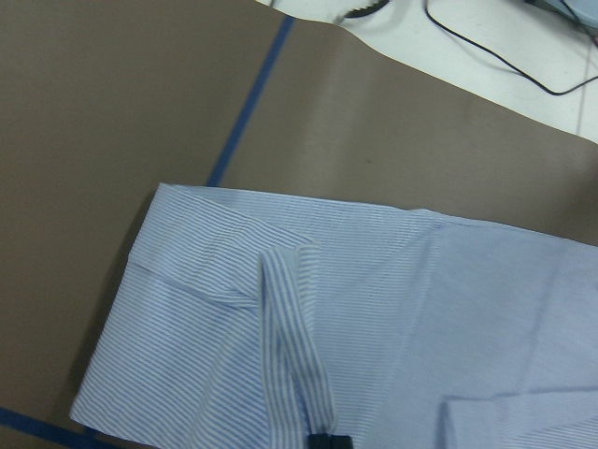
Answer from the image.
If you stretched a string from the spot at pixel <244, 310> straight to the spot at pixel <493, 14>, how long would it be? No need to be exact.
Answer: 50 cm
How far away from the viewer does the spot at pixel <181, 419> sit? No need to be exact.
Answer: 30 cm
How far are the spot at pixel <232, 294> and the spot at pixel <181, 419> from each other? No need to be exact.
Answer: 9 cm
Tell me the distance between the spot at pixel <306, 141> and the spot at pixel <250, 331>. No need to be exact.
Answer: 17 cm
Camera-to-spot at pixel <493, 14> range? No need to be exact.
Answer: 56 cm
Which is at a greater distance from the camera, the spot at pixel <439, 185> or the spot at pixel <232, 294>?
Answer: the spot at pixel <439, 185>
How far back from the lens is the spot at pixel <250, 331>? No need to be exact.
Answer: 33 cm
